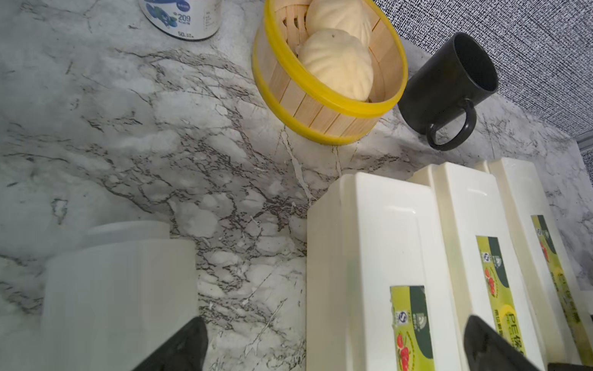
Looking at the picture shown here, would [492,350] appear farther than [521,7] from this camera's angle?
No

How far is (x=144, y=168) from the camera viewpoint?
0.686ft

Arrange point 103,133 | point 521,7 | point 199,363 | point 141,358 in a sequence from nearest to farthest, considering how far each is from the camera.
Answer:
1. point 199,363
2. point 141,358
3. point 103,133
4. point 521,7

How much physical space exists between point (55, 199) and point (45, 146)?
3.6 centimetres

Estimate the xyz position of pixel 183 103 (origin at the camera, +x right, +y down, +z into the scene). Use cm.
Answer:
(-9.5, -6.6, 23.5)

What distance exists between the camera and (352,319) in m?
0.14

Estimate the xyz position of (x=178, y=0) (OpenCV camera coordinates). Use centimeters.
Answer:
(-9.2, -13.9, 21.8)

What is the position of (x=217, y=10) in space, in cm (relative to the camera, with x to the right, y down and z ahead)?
(-6.9, -14.7, 24.0)

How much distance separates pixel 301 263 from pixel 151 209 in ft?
0.40

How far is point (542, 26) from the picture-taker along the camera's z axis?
0.38 m

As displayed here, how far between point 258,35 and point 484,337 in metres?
0.27

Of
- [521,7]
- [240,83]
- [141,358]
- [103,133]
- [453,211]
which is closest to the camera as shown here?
[141,358]

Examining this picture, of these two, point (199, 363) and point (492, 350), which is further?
point (199, 363)

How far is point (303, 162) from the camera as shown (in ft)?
0.85

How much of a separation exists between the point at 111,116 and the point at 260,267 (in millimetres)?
156

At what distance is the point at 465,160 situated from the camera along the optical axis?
1.170 feet

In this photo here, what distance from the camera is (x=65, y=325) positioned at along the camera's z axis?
0.13m

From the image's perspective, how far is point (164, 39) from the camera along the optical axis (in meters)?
0.25

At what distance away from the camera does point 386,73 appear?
28.5 cm

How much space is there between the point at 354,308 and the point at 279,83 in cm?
18.5

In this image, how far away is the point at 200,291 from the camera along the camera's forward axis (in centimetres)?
19.7

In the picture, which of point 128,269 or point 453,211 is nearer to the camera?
point 128,269
